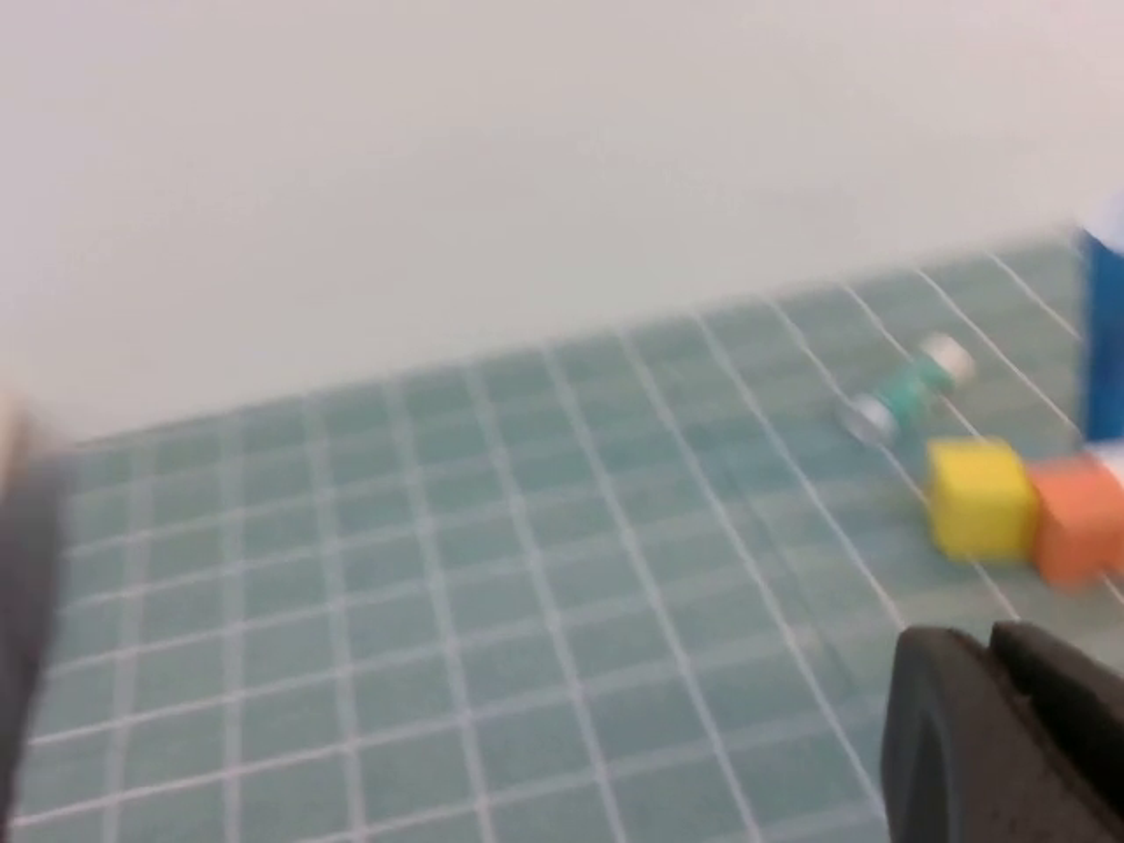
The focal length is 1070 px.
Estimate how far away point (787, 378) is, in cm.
60.5
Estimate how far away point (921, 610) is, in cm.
46.8
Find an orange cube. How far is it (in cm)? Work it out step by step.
Position in the image: (1079, 540)
Opposite edges: (1075, 457), (1080, 582)
Size in the image = sqrt((1080 - 1075)^2 + (582 - 457)^2) = 125 px
True size: about 5.5 cm
Distance = focal length * true size / size in the image = 1070 * 5.5 / 125 = 47.1 cm
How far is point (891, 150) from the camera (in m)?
0.636
